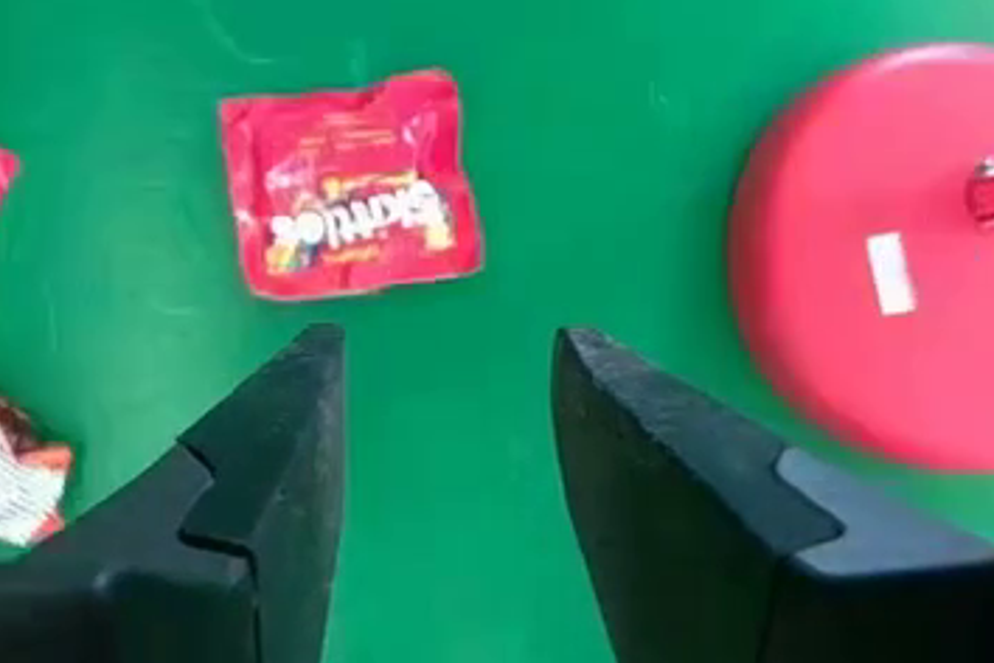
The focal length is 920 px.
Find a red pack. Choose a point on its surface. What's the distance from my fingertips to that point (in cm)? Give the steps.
Where the fingertips would meet: at (474, 382), depth ≈ 10.9 cm
Red pack: at (343, 184), depth ≈ 31.1 cm
Ahead = object depth - fingertip depth = 31.1 - 10.9 = 20.2 cm
Right of the fingertips ≈ -2.5 cm
Down from the fingertips ≈ -3.3 cm
Distance = √(ahead² + right² + down²) = √(20.2² + (-2.5)² + (-3.3)²) = 20.6 cm
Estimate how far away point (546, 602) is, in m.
0.31
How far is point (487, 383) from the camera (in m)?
0.32
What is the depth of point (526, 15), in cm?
33.2
